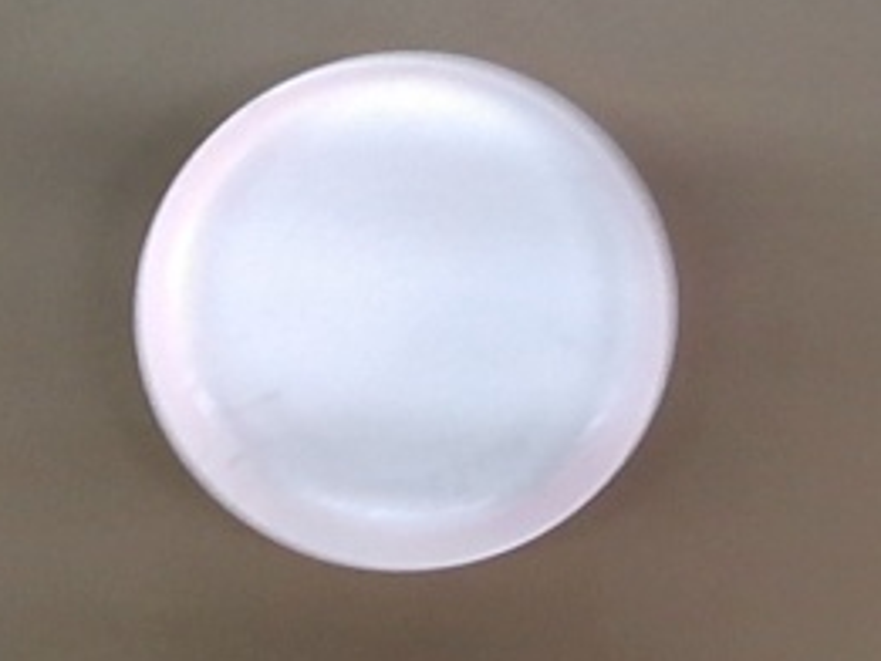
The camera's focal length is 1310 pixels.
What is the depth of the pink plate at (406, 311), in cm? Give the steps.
Actual span ≈ 18.7 cm
Edges: (133, 313), (676, 313)
Apparent span = 676 - 133 = 543 px
Distance = focal length × actual span / apparent span = 1310 × 18.7 / 543 = 45.1 cm
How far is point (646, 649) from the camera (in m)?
0.525
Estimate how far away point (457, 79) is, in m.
0.437
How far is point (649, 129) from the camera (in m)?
0.458
